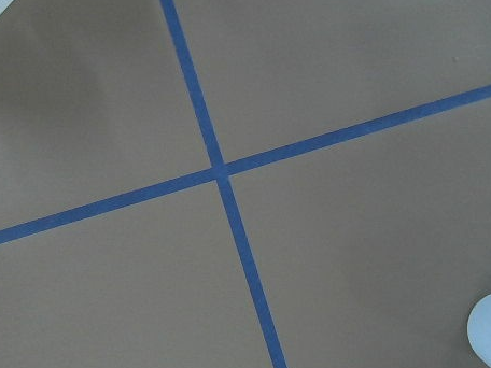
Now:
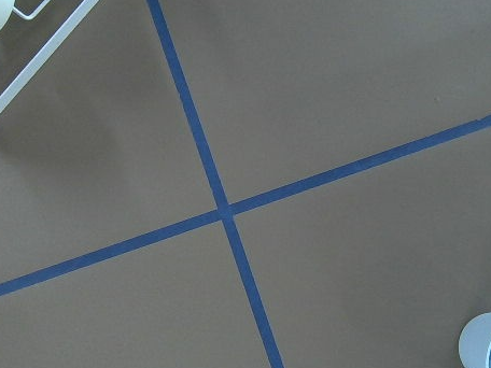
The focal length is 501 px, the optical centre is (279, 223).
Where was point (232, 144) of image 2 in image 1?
[230, 97]
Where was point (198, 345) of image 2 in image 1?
[186, 317]
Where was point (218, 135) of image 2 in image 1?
[215, 85]
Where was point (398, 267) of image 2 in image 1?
[407, 239]
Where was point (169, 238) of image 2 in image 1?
[157, 198]
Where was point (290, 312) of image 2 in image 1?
[287, 284]
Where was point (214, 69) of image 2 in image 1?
[214, 11]
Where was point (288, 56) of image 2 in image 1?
[296, 1]
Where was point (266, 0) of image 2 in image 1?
out of view
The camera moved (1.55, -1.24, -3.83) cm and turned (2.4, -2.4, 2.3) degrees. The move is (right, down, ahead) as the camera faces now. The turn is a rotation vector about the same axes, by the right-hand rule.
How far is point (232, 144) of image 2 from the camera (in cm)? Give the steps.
Same point in image 1: (230, 97)
Lens distortion: small
With the camera's turn undone = (230, 97) rotated by (-2.4, 2.4, -2.3) degrees = (247, 121)
Shift in y = 121 − 144 = -23 px
Pixels from centre = 121 − 223 = -102 px
Depth = (focal length × move down − pixels from centre × move ahead) / shift = (501 × (-1.24) − (-102) × (-3.83)) / (-23) = (-621.24 − 390.66) / (-23) = -1011.9 / (-23) = 44.0 cm
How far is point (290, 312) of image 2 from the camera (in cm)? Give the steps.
Same point in image 1: (287, 284)
Lens distortion: small
With the camera's turn undone = (287, 284) rotated by (-2.4, 2.4, -2.3) degrees = (311, 305)
Shift in x = 311 − 290 = 21 px
Pixels from centre = 311 − 279 = 32 px
Depth = (focal length × move right − pixels from centre × move ahead) / shift = (501 × 1.55 − 32 × (-3.83)) / 21 = (776.55 − (-122.56)) / 21 = 899.11 / 21 = 42.8 cm
